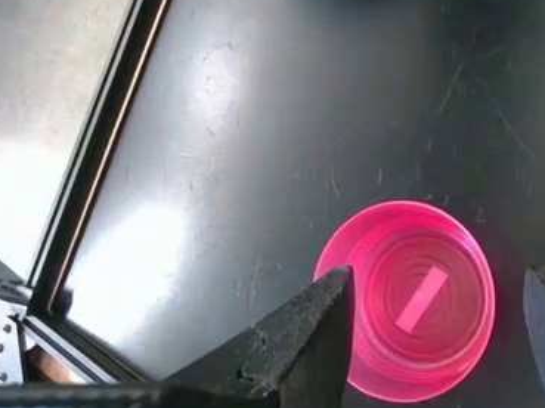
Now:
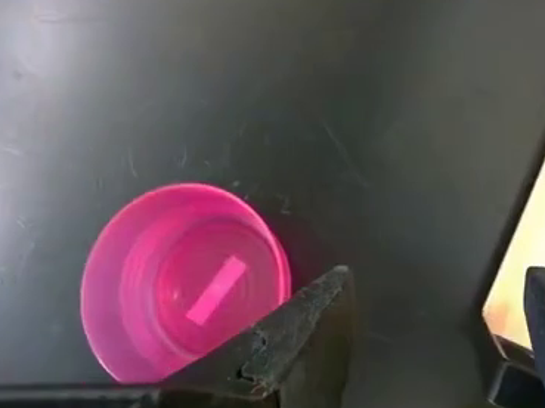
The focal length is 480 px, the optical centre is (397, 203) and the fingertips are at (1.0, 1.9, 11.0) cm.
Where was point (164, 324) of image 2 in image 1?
[377, 332]
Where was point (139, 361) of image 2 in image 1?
[368, 370]
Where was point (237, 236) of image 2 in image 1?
[439, 244]
